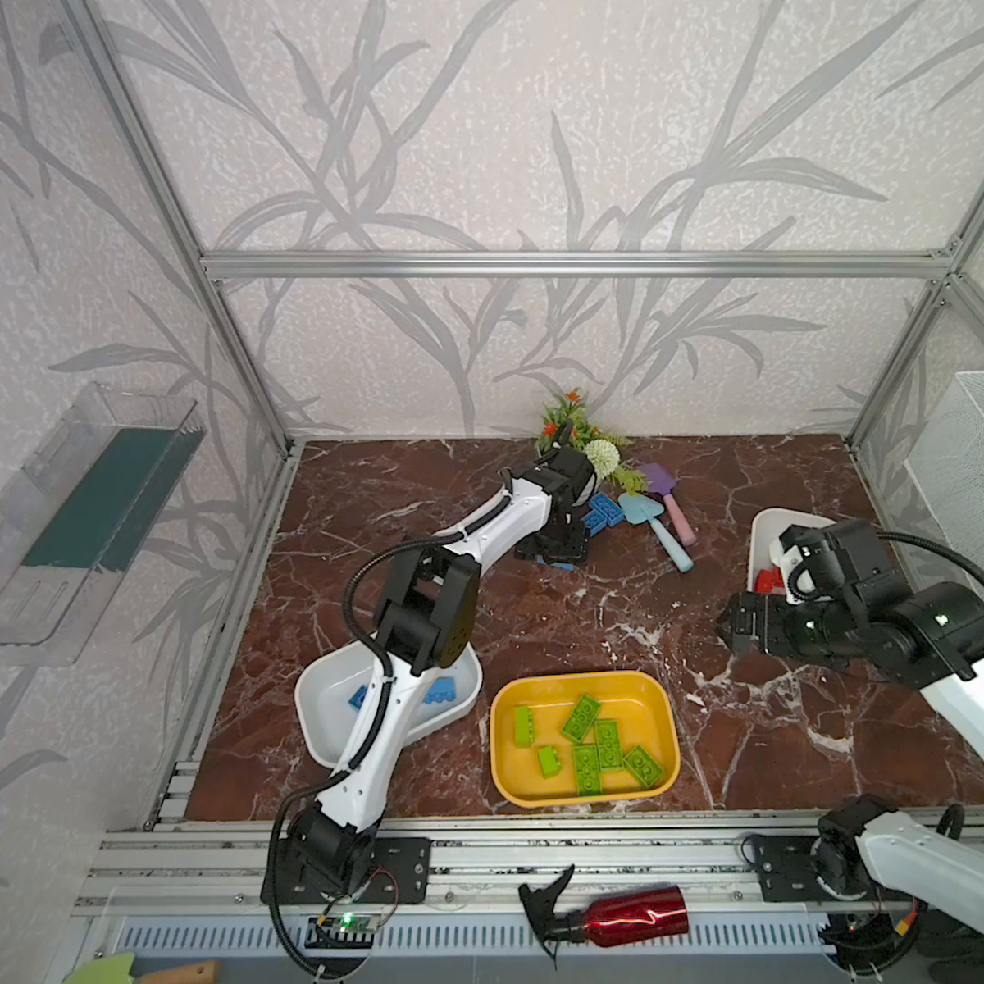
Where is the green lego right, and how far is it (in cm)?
(580, 719), 85.2 cm
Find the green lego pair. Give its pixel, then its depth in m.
(606, 754), 0.819 m
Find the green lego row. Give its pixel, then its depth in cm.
(549, 761), 81.0 cm
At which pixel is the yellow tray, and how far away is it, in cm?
(558, 738), 84.6 cm
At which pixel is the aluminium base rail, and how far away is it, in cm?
(480, 867), 76.5 cm
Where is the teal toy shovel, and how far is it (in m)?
(637, 509), 1.090 m
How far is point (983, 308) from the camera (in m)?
0.900
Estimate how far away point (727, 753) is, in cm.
84.5
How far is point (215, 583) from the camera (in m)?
1.038
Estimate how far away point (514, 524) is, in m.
0.715
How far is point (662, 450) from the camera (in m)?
1.216
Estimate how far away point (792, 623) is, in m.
0.624
